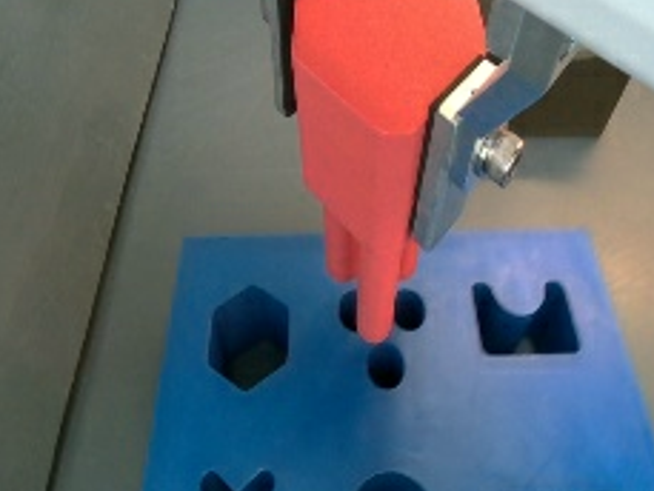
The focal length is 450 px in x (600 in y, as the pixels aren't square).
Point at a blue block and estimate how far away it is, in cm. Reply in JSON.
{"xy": [512, 426], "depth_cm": 20.3}
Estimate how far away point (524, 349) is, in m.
0.265
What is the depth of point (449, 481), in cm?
19.3
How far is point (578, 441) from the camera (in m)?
0.200
